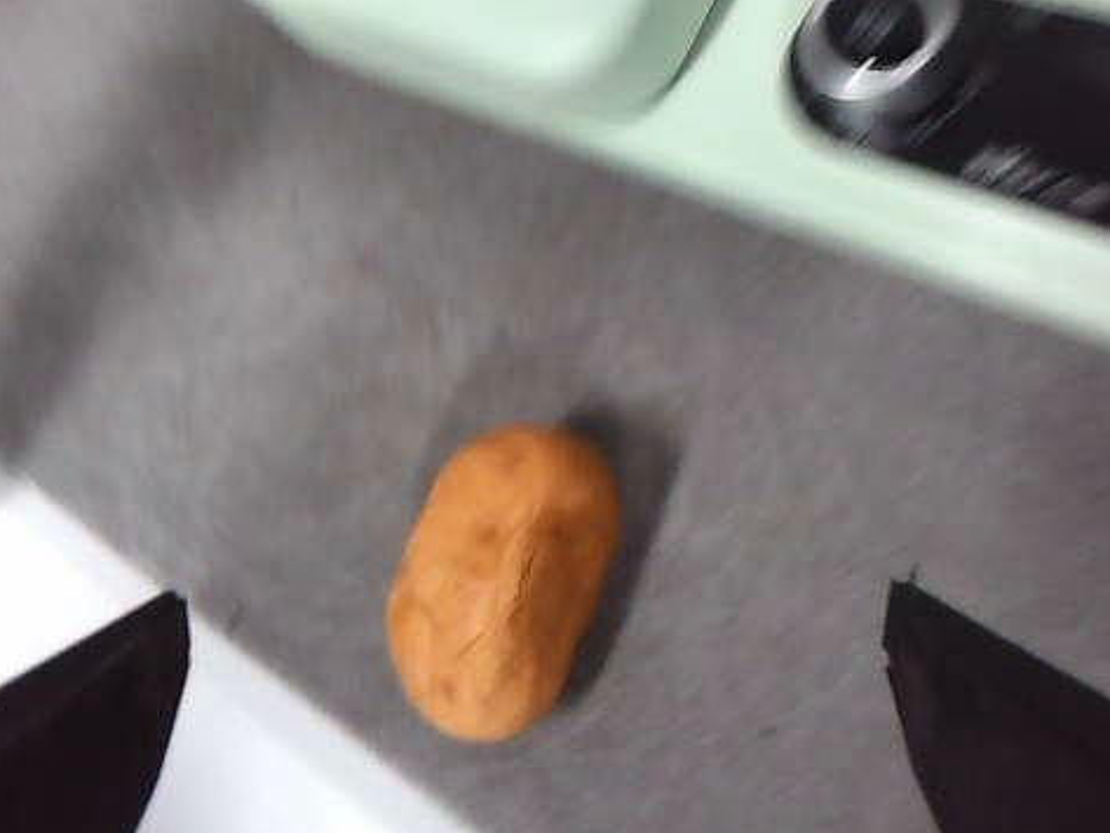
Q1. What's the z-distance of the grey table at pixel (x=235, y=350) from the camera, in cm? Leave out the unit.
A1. 41

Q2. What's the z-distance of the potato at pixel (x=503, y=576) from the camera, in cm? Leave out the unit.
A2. 29

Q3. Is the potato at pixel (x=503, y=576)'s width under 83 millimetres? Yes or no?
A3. yes

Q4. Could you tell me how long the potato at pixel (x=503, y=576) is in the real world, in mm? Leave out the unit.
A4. 93

